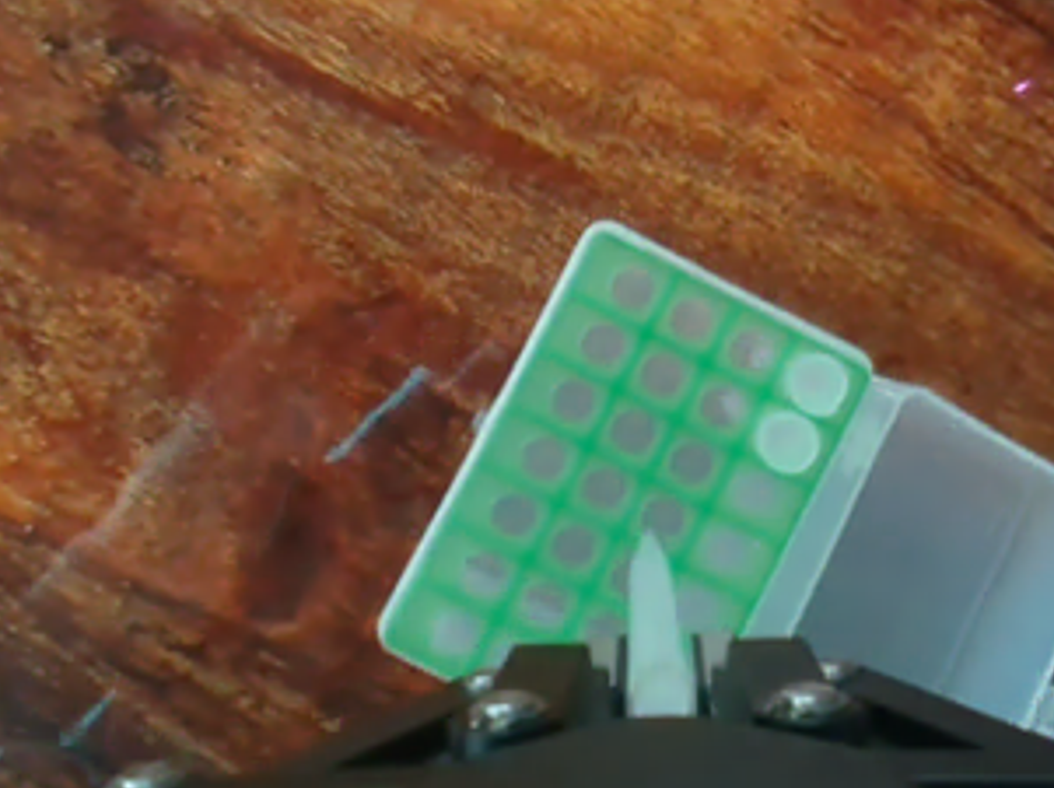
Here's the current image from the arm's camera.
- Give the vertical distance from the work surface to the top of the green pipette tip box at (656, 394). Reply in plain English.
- Its top is 14.4 centimeters up.
